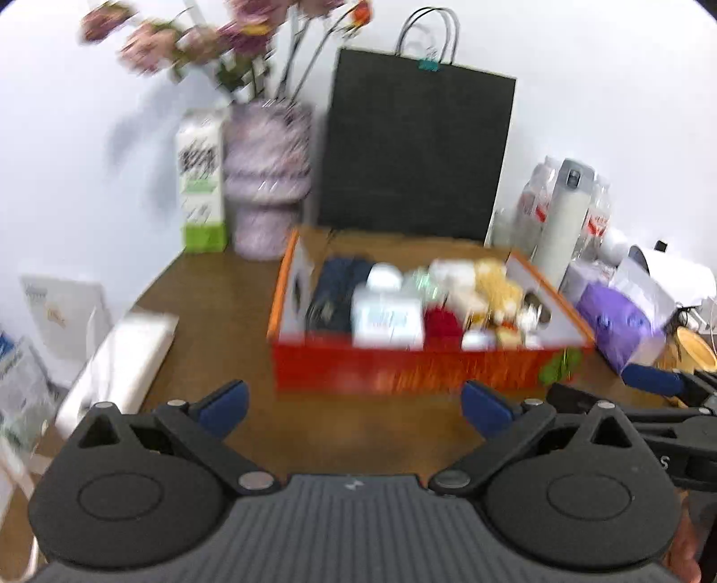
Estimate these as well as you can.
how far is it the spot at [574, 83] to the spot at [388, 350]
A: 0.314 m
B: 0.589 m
B
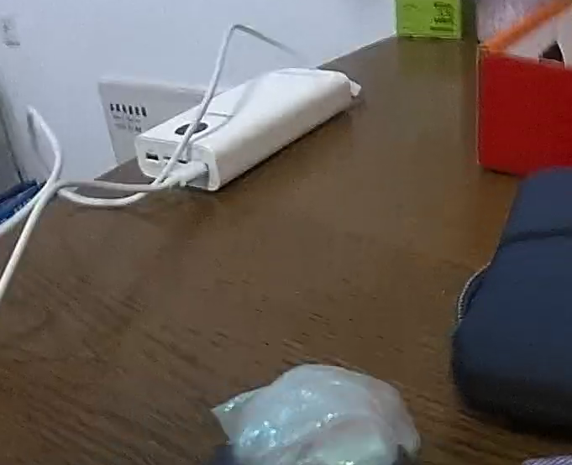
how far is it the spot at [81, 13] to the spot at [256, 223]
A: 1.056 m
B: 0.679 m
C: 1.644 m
A
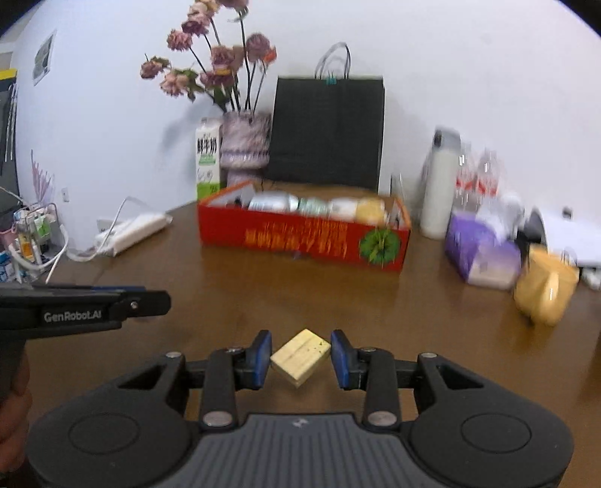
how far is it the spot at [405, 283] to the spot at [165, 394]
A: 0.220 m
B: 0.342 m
B
